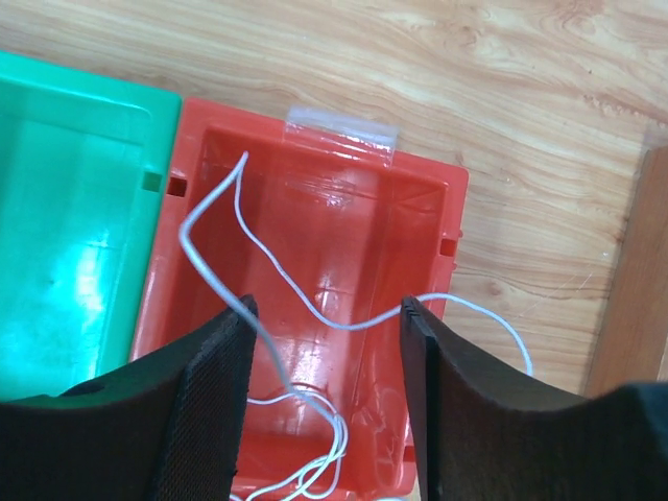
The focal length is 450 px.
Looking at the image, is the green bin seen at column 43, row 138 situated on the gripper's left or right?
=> left
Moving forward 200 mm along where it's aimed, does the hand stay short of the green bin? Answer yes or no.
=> No.
